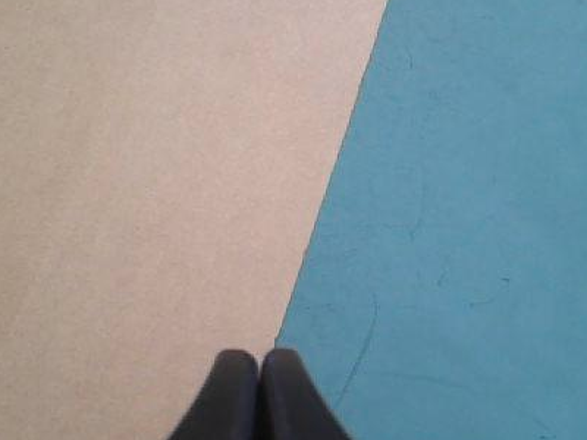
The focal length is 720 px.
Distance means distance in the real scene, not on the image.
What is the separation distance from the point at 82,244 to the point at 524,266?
18.7cm

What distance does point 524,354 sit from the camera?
30.8cm

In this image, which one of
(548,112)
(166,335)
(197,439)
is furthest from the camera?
(548,112)

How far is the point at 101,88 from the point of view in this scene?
0.317m

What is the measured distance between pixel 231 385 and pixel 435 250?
8.81 inches

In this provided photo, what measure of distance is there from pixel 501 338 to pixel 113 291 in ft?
0.529

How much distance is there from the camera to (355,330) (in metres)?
0.301

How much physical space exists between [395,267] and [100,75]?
0.508ft

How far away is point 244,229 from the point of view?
0.307 metres

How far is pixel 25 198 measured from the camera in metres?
0.299

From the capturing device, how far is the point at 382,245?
0.313 m

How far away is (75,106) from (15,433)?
13.8cm

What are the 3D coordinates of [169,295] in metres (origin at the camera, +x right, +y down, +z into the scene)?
(-0.051, 0.031, 0.295)

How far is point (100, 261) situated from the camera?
296 millimetres

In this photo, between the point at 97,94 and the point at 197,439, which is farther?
the point at 97,94

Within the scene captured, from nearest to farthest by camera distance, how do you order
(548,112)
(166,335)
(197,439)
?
(197,439) < (166,335) < (548,112)

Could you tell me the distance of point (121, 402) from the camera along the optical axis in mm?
281

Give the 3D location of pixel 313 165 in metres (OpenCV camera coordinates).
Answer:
(0.009, -0.024, 0.320)

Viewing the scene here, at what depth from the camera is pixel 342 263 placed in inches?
12.16

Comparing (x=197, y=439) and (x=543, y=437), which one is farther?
(x=543, y=437)

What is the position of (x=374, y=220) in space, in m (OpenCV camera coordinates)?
(0.035, 0.000, 0.316)

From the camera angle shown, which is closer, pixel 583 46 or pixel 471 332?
pixel 471 332

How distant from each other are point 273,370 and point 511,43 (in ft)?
0.928
